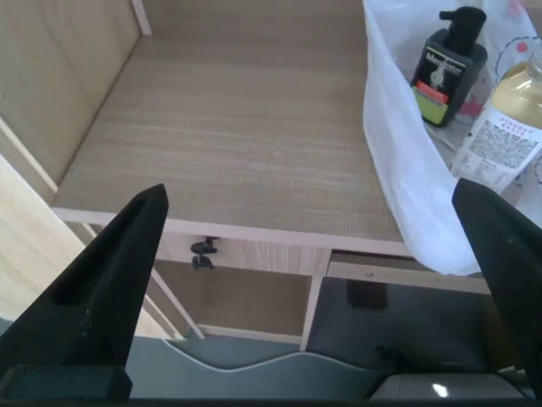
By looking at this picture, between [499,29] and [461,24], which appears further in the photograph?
[499,29]

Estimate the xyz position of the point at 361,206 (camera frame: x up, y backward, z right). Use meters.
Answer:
(-0.004, -0.408, 0.099)

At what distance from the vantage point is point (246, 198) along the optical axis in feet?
1.358

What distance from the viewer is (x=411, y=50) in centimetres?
50.4

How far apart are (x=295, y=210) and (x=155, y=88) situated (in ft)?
0.898

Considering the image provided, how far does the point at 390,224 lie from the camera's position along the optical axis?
1.298 feet

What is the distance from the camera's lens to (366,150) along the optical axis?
0.453 m

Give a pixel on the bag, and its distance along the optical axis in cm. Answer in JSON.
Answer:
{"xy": [409, 170], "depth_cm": 32.7}

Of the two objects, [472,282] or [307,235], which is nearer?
[307,235]

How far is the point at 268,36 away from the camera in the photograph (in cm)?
59.0

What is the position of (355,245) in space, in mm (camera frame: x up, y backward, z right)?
(-46, -395, 89)

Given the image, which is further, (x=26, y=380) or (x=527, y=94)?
(x=527, y=94)

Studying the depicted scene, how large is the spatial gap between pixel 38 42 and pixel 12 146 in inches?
4.33

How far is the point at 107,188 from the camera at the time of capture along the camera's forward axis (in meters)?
0.423

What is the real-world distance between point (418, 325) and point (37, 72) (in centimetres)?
102.5

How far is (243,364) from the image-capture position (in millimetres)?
972

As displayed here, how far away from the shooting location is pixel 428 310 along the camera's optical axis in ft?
3.440

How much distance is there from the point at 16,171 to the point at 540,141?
0.493m
